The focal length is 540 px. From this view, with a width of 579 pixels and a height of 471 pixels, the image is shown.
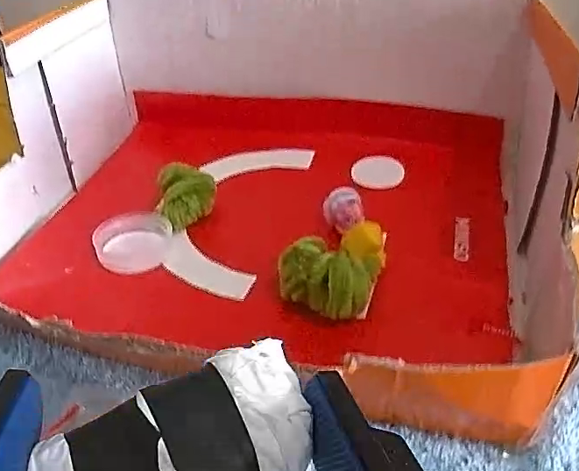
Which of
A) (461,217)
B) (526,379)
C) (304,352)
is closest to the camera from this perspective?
(526,379)

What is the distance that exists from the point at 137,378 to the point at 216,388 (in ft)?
0.38

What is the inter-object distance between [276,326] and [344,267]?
0.129ft

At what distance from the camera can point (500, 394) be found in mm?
157

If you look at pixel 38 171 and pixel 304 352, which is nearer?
pixel 304 352

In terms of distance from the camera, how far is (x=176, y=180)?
0.938ft

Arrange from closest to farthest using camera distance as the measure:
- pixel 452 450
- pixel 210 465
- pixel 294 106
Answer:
pixel 210 465 → pixel 452 450 → pixel 294 106

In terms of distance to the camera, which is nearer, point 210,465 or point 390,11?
point 210,465

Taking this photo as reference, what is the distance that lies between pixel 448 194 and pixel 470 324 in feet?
0.34

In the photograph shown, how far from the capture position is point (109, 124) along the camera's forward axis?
0.36m

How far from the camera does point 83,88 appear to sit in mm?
324

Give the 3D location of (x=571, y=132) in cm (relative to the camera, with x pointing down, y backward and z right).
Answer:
(-4.0, -19.4, 11.6)

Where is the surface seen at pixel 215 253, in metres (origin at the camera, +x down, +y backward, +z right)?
(0.009, -0.272, -0.037)

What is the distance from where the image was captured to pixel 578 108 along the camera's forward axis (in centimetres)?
17.8

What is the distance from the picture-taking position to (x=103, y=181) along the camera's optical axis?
0.33 m

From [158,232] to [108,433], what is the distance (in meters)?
0.19

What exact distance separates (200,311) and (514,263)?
15.7 centimetres

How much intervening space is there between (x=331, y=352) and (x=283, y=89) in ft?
0.64

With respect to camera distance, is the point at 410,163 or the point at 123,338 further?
the point at 410,163

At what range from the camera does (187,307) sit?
23.9cm

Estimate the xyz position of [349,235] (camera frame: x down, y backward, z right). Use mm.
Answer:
(0, -252, 28)

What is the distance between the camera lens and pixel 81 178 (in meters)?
0.33

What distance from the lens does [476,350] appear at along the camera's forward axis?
20.8cm
